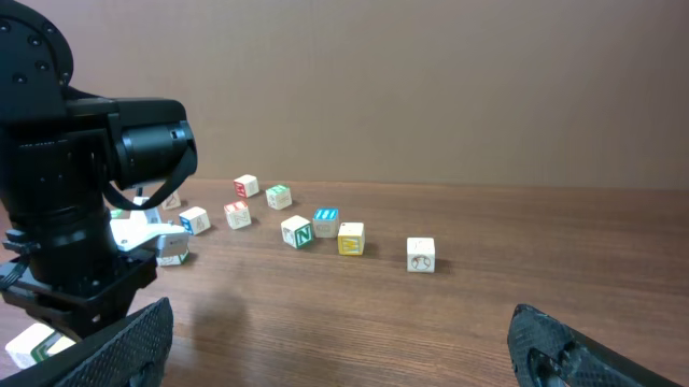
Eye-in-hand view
Input: Find the depth of the point at 594,271. [cm] No need to be exact. Just the number.
Output: 38
Input: Would you say the point at 242,168 or the point at 507,103 is farther from the camera?
Output: point at 242,168
Input: How far is the point at 577,184 from where the picture was taken, in cm? No need to be exact. Just the number.
Output: 56
